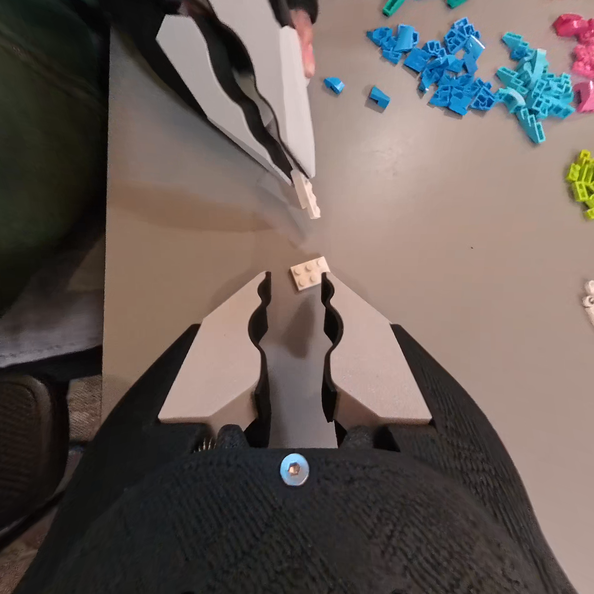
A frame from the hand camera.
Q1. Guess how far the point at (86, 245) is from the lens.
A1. Approximately 23.8 cm.

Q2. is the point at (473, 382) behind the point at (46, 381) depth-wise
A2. Yes.

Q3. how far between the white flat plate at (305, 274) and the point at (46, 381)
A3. Approximately 15.2 cm.

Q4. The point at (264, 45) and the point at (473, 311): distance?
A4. Approximately 19.9 cm.

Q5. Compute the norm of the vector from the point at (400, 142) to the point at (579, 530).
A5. Approximately 29.0 cm.

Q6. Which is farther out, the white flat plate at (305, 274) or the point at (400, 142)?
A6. The point at (400, 142).

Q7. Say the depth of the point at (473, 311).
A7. Approximately 17.7 cm.

